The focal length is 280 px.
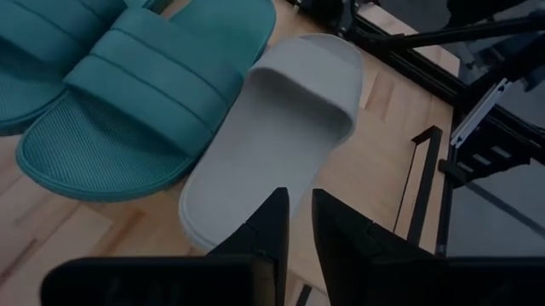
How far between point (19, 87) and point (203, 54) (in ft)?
0.42

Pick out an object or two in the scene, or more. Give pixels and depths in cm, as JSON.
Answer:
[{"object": "shelf", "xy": [364, 185], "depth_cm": 26.9}]

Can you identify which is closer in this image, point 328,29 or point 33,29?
point 33,29

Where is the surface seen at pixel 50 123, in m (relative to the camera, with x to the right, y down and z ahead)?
(-0.149, -0.022, 0.181)

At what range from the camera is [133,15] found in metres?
0.19

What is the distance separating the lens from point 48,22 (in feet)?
0.59

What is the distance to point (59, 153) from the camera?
175mm

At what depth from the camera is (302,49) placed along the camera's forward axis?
0.794 feet

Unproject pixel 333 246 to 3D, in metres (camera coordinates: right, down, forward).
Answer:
(0.017, 0.026, 0.078)

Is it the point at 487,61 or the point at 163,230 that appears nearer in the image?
the point at 163,230

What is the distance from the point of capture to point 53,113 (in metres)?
0.18

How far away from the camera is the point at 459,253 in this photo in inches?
61.17

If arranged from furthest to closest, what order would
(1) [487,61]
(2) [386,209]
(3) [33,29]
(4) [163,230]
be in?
(1) [487,61] → (4) [163,230] → (2) [386,209] → (3) [33,29]

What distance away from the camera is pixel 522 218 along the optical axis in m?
1.85

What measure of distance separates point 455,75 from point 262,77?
66.2 centimetres

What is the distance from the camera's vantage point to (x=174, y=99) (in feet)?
0.61

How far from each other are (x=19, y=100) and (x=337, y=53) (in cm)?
25.5

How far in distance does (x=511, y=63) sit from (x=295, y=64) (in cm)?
52.3
